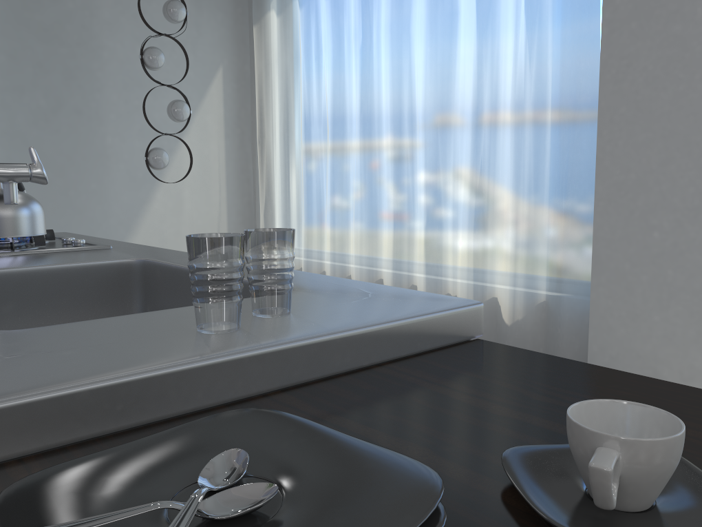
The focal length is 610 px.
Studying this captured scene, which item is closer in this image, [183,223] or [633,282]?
[633,282]

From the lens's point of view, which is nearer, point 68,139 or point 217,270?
point 217,270

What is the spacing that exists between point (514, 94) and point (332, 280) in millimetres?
2469

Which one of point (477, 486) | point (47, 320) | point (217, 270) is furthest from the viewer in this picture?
point (47, 320)

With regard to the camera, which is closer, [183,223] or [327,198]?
[327,198]

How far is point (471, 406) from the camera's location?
650 mm

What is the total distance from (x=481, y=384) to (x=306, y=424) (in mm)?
303

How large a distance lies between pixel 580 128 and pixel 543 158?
28 centimetres

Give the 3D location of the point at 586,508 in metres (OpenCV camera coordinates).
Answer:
(0.16, 0.17, 0.42)

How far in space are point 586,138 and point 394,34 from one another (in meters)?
1.53

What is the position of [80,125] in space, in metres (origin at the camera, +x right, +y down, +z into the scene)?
(-2.02, -1.03, 4.55)

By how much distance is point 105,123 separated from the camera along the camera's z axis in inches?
184

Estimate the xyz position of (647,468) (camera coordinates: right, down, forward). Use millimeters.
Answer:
(196, 135, 404)

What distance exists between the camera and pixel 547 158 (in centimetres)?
325

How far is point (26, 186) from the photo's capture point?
435 centimetres

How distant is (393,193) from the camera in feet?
13.3

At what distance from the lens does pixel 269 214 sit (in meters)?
5.25

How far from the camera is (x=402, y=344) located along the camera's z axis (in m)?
0.83

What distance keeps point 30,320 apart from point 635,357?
2.54 meters

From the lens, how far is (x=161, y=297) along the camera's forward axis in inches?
60.3

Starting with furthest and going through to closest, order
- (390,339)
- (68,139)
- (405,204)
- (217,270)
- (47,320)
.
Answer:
(68,139)
(405,204)
(47,320)
(390,339)
(217,270)

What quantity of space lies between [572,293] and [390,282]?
1320 millimetres

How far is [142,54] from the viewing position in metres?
4.14
